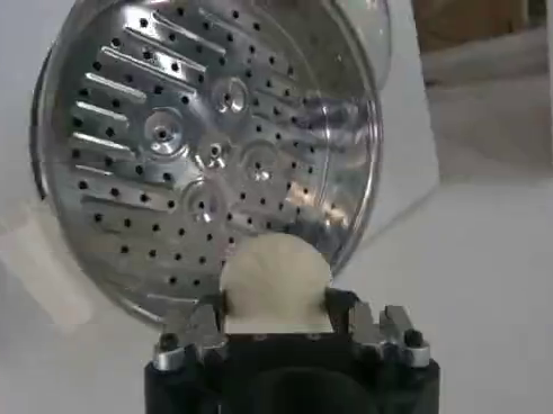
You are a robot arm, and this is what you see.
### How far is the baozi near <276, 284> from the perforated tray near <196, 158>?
6.7 inches

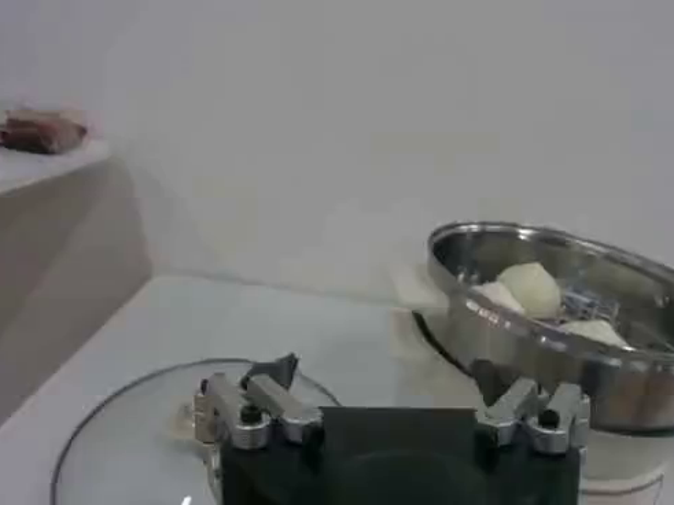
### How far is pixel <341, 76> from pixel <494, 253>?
13.1 inches

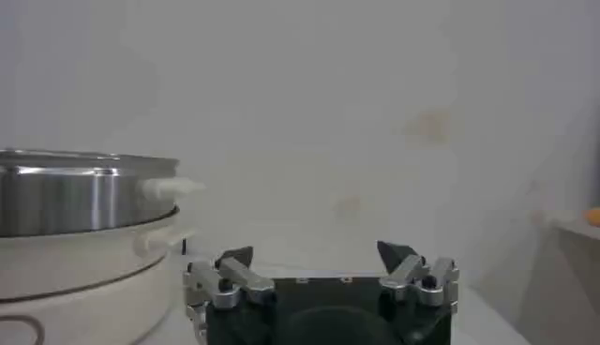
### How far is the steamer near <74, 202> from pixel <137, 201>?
2.3 inches

